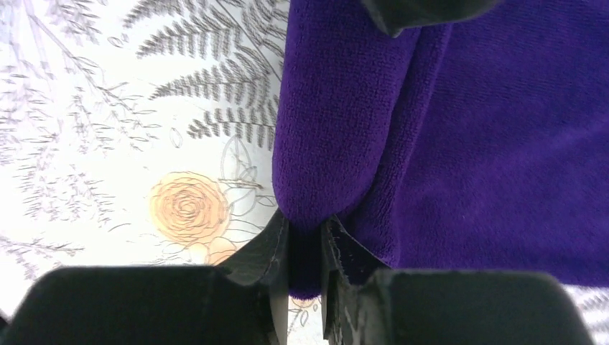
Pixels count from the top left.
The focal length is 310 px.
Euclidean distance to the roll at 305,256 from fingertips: 1.0 inches
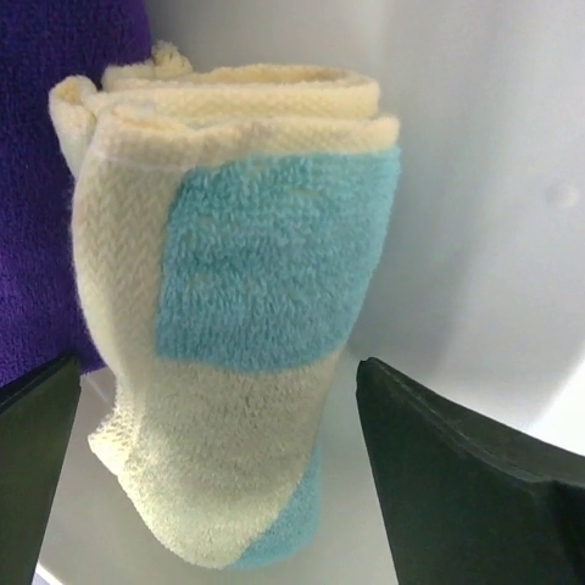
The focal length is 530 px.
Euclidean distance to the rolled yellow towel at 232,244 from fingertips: 2.6 inches
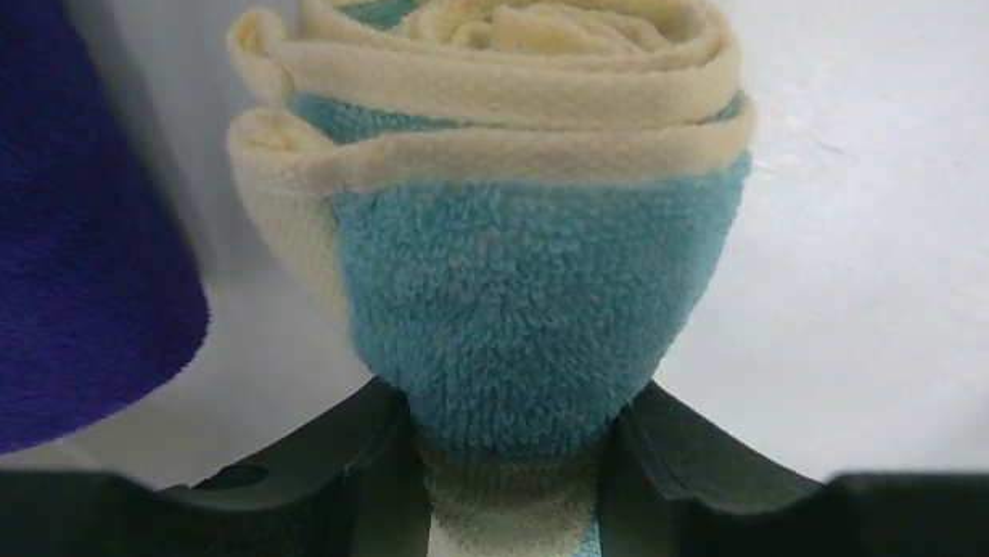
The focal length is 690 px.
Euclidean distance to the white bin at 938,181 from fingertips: 3.5 inches
